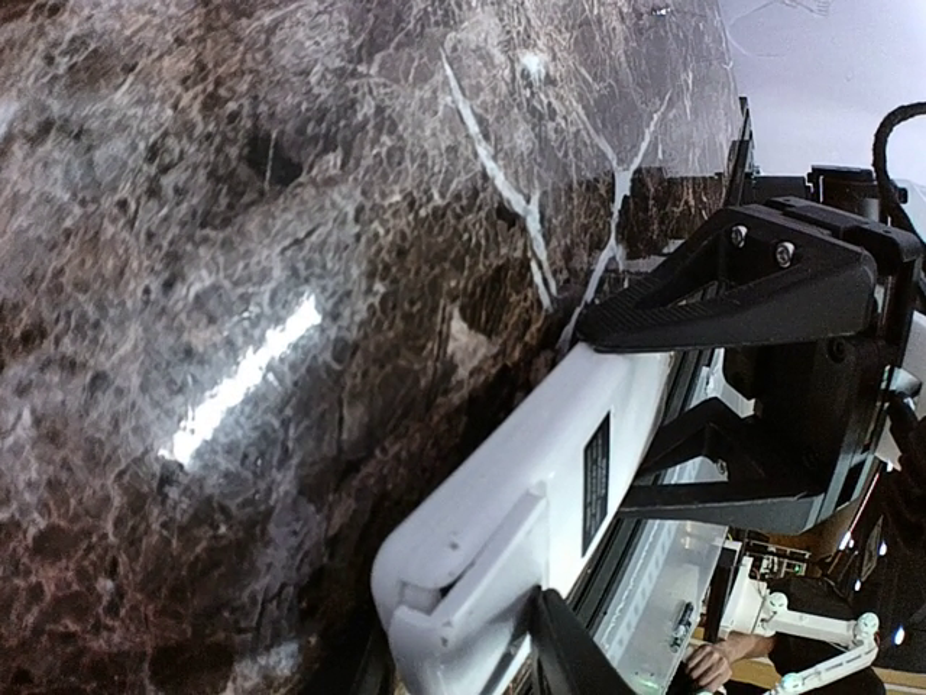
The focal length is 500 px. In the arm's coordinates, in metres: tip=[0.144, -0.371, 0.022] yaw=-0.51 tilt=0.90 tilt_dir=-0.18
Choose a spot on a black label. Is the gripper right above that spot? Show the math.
Black label: at (599, 445)
Where the gripper would land: (462, 612)
Offset right in the image ≈ 0.038 m
Offset up in the image ≈ 0.029 m
Image right, in the arm's axes = (cos(yaw), sin(yaw)) = (cos(-0.51), sin(-0.51)) = (0.873, -0.488)
Image up, in the arm's axes = (-sin(yaw), cos(yaw)) = (0.488, 0.873)
Move = offset right × image right + offset up × image up = 0.038 × (0.873, -0.488) + 0.029 × (0.488, 0.873) = (0.047, 0.007) m
Target = tip + move = (0.144, -0.371) + (0.047, 0.007) = (0.191, -0.364) m
Distance to move = √(0.047² + 0.007²) = 0.048 m
Lined up (within 0.02 m)? 0.048 ≥ 0.02, so no
